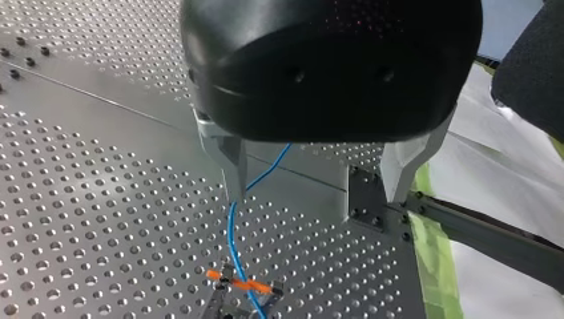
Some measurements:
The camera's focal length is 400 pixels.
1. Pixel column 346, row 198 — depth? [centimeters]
approximately 51.8 centimeters
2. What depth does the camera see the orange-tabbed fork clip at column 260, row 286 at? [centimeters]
approximately 20.2 centimeters
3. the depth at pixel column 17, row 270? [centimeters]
approximately 31.8 centimeters
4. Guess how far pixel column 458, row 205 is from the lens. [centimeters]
approximately 59.7 centimeters
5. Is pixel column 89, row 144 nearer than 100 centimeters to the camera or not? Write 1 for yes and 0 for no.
1
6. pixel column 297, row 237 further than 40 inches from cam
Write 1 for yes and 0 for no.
0
